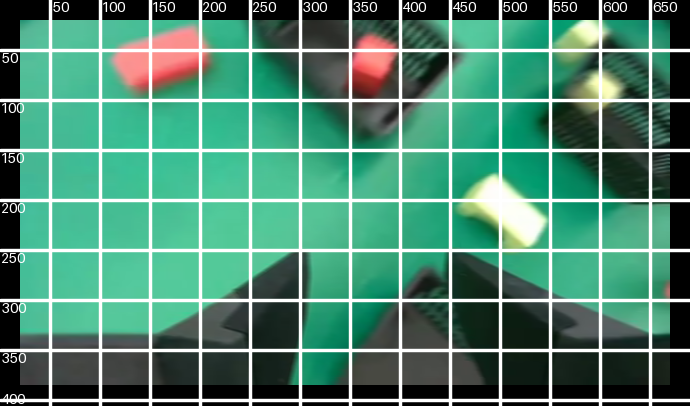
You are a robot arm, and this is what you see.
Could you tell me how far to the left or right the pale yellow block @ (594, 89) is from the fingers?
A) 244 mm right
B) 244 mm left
A
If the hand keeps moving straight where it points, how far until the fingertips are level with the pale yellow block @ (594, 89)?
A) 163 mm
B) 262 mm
B
